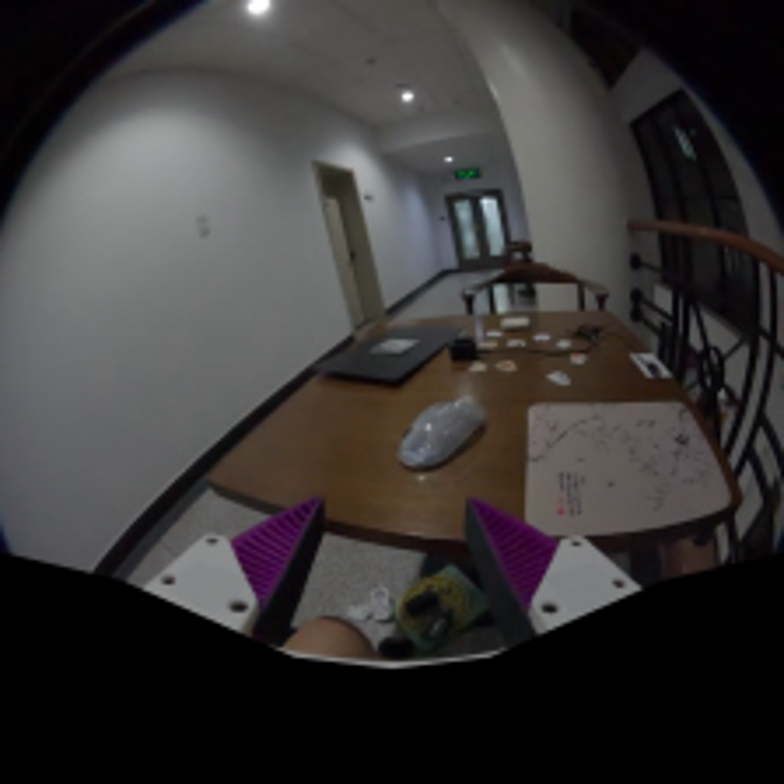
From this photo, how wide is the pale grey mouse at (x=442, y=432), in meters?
Around 0.04 meters
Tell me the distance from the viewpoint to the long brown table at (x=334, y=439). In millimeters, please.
Around 304 millimeters
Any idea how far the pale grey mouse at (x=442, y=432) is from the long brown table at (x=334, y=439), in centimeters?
Around 12 centimeters
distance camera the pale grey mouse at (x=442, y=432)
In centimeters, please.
Around 25 centimeters
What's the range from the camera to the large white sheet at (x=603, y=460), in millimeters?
Around 190 millimeters
